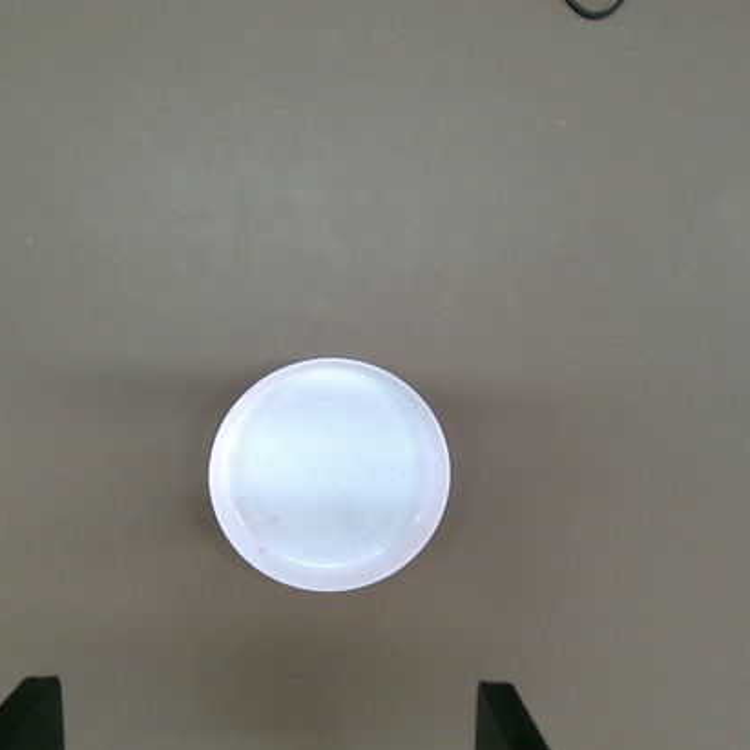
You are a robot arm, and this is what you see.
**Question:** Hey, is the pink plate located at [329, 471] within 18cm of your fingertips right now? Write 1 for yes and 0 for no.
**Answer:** 0

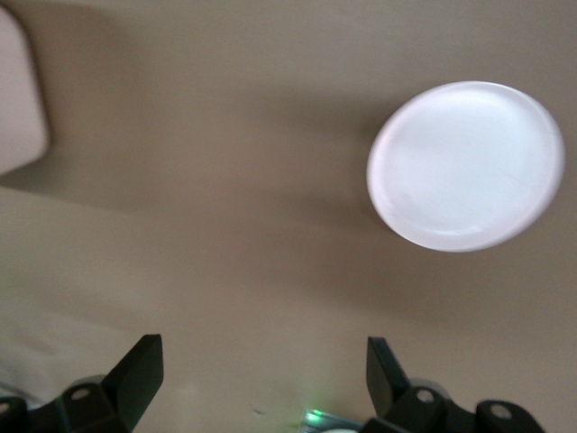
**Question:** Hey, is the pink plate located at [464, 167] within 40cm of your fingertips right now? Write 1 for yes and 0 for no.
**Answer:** 1

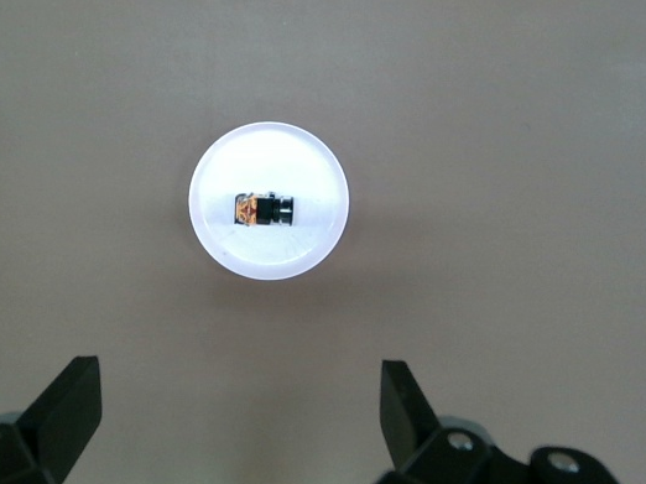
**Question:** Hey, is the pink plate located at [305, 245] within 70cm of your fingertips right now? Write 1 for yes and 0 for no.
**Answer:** 1

